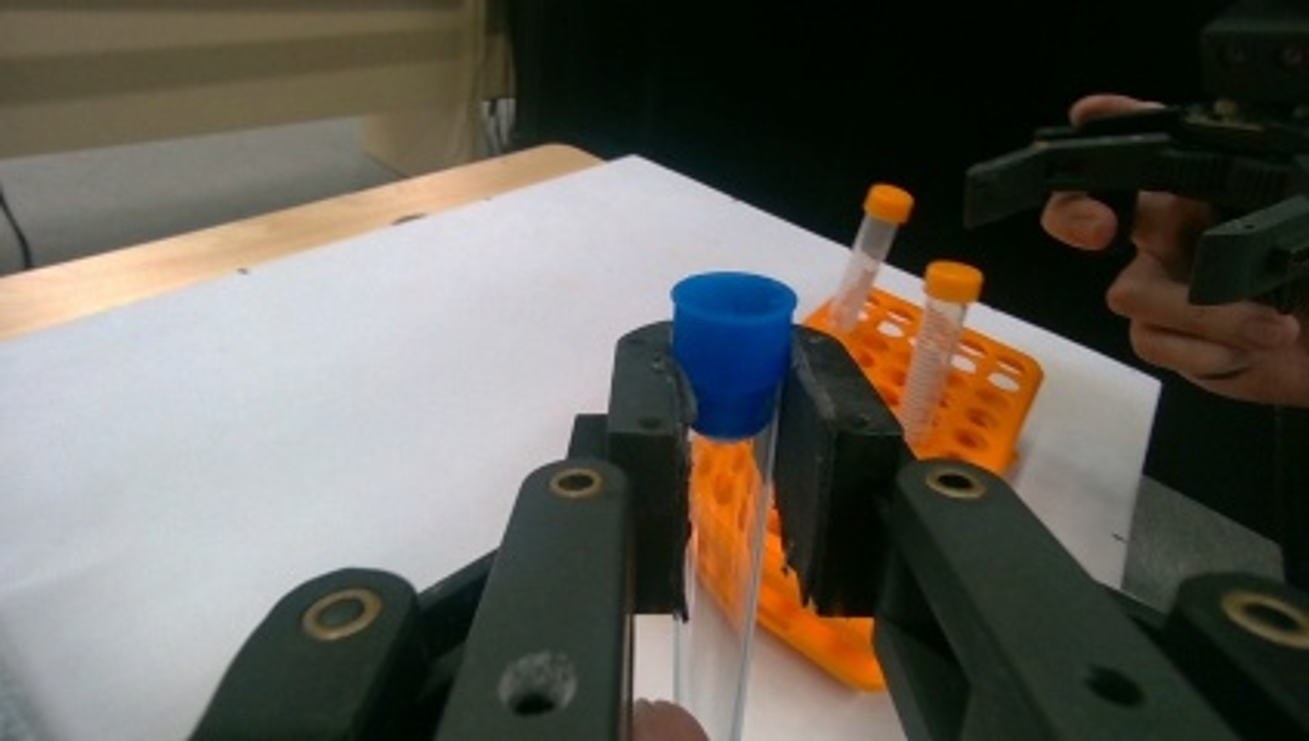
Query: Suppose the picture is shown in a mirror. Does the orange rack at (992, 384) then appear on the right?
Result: no
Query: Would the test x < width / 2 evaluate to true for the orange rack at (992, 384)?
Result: no
